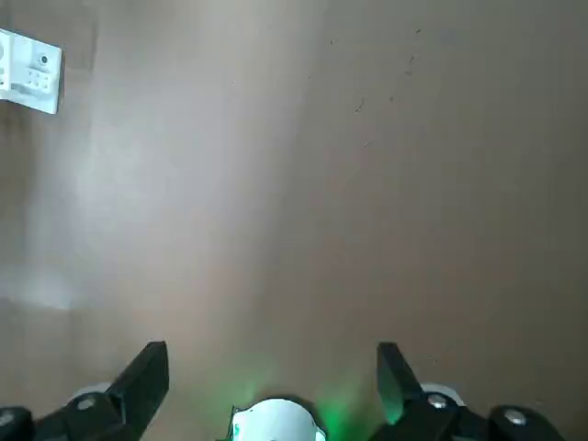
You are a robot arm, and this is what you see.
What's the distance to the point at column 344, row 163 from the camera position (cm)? 55.8
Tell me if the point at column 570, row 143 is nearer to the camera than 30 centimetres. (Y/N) N.
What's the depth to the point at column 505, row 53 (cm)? 50.0
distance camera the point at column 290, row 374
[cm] 67.5
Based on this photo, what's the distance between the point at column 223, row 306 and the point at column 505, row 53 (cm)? 59.7
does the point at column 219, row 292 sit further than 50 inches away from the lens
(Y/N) N.
